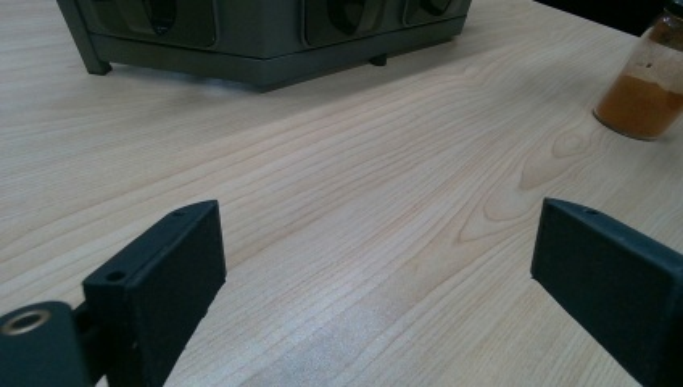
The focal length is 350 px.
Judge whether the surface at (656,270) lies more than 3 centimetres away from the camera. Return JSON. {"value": true}
